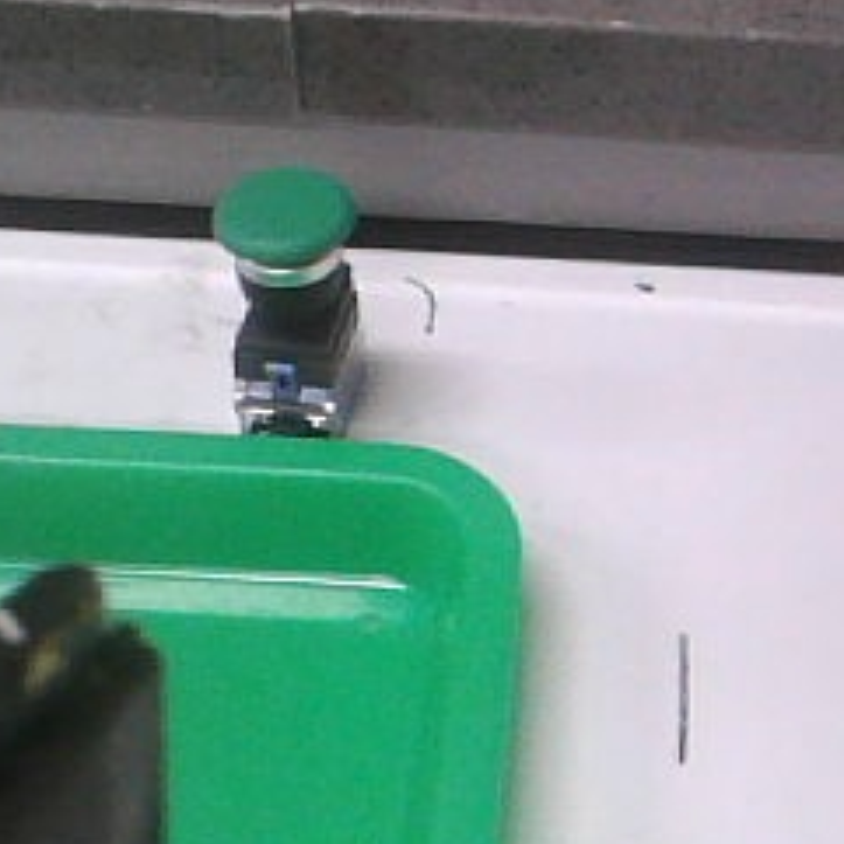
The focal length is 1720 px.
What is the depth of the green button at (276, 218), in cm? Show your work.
True span ≈ 3.7 cm
Endpoints: (215, 218), (355, 218)
Apparent span = 355 - 215 = 140 px
Depth = focal length * true span / apparent span = 1720 * 3.7 / 140 = 45.5 cm
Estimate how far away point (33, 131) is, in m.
0.553
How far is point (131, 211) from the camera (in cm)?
57.8
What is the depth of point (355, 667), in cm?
43.8
